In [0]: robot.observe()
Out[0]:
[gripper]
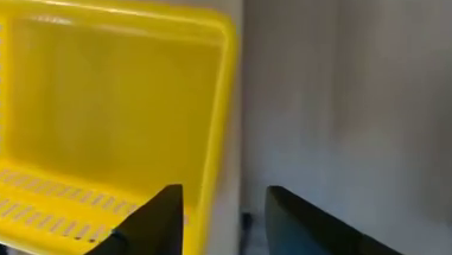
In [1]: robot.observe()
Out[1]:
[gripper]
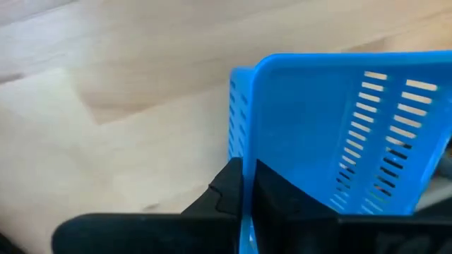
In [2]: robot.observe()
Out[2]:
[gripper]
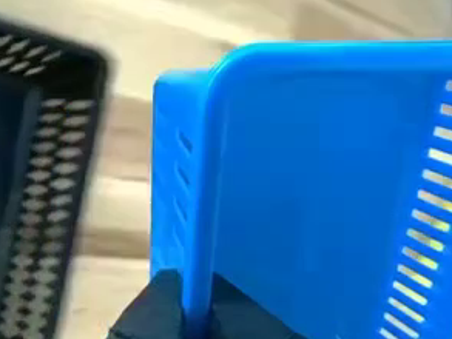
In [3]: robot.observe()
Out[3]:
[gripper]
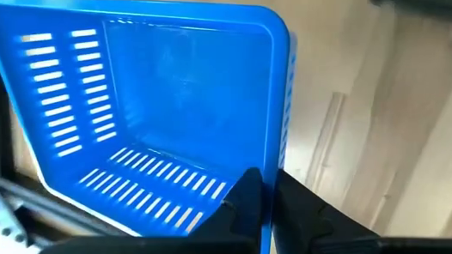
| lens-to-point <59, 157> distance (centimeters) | 17.9 |
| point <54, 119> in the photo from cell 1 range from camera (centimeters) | 16.7 |
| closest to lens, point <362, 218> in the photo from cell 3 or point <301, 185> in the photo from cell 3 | point <301, 185> in the photo from cell 3 |
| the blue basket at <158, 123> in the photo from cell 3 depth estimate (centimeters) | 19.5 |
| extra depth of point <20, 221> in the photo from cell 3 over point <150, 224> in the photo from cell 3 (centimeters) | 19.7 |
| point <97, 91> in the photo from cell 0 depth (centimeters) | 21.0 |
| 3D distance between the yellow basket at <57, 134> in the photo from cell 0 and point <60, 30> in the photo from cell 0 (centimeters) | 6.0 |
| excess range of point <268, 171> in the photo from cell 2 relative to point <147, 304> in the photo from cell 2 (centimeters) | 8.7 |
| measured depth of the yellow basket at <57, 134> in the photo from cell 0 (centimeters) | 22.0 |
